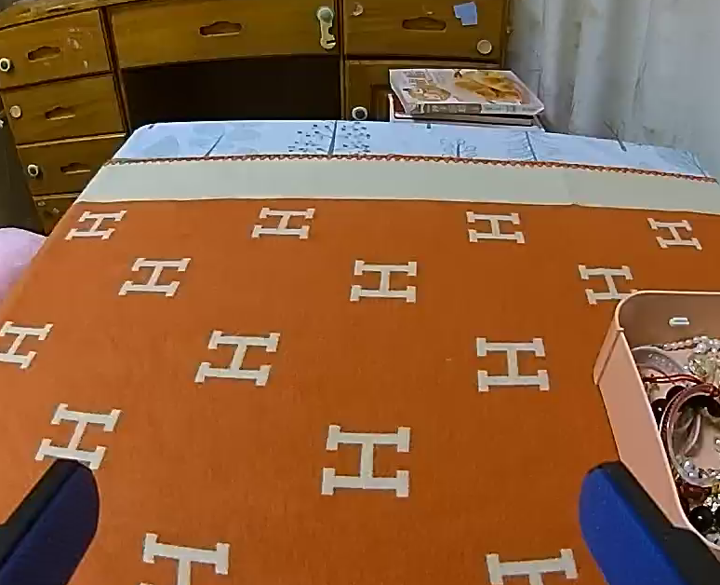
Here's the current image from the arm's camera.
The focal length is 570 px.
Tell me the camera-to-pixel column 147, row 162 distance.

55.4 cm.

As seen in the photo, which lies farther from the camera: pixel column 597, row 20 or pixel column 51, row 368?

Pixel column 597, row 20.

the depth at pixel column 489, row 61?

111.3 cm.

